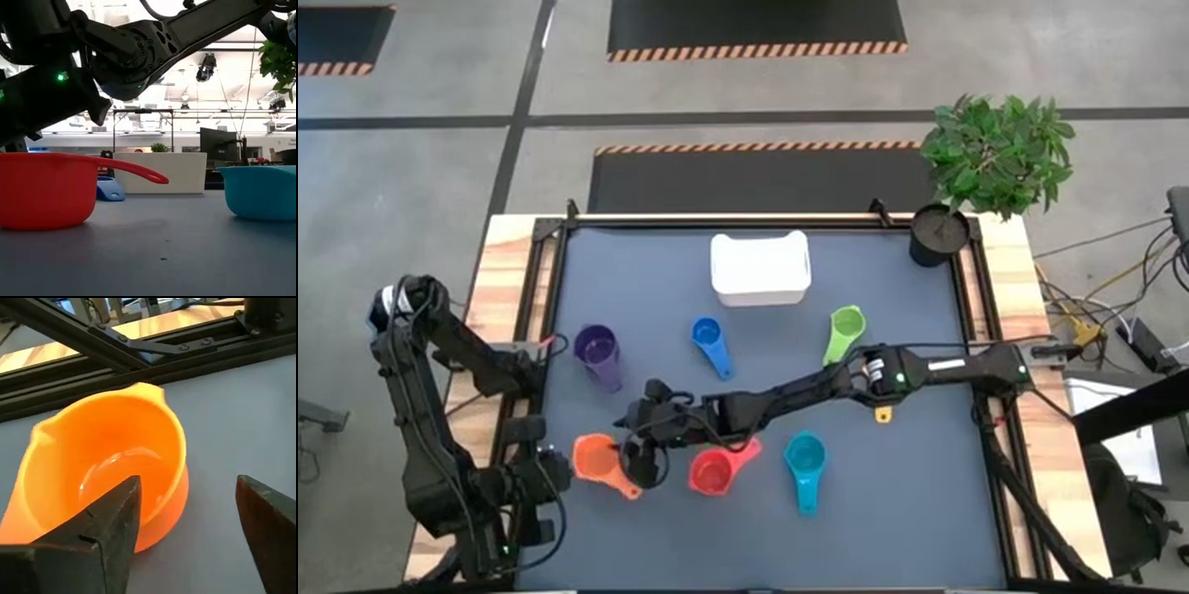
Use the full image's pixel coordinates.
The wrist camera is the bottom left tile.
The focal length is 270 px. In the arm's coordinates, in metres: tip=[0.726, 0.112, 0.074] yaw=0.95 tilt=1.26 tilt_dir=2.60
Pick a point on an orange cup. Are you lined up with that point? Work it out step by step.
Orange cup: pixel (105, 483)
Spot straight below the gripper: (208, 551)
Error right in the image ≈ -0.053 m
Error up in the image ≈ 0.036 m
Image right, in the arm's axes = (cos(yaw), sin(yaw)) = (cos(0.95), sin(0.95)) = (0.582, 0.813)
Image up, in the arm's axes = (-sin(yaw), cos(yaw)) = (-0.813, 0.582)
Move = error right × image right + error up × image up = -0.053 × (0.582, 0.813) + 0.036 × (-0.813, 0.582) = (-0.060, -0.022) m
Goal = tip + move = (0.726, 0.112) + (-0.060, -0.022) = (0.666, 0.090) m
Distance to move = √((-0.060)² + (-0.022)²) = 0.064 m
Lined up (within 0.02 m)? 0.064 ≥ 0.02, so no
